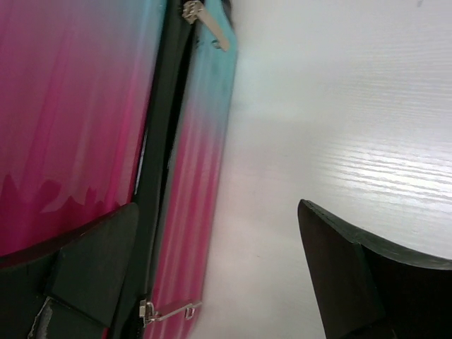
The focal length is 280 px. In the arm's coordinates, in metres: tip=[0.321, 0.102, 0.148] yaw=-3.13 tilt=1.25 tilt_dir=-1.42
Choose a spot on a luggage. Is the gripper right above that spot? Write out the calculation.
Luggage: pixel (87, 150)
Spot straight below the gripper: (275, 233)
Error right in the image ~ -0.043 m
Error up in the image ~ 0.021 m
Image right, in the arm's axes = (cos(yaw), sin(yaw)) = (cos(-3.13), sin(-3.13)) = (-1.000, -0.012)
Image up, in the arm's axes = (-sin(yaw), cos(yaw)) = (0.012, -1.000)
Move = error right * image right + error up * image up = -0.043 * (-1.000, -0.012) + 0.021 * (0.012, -1.000) = (0.043, -0.020) m
Target = tip + move = (0.321, 0.102) + (0.043, -0.020) = (0.364, 0.082) m
Distance to move = sqrt(0.043**2 + (-0.020)**2) = 0.047 m
Lined up (within 0.02 m)? 0.047 >= 0.02, so no
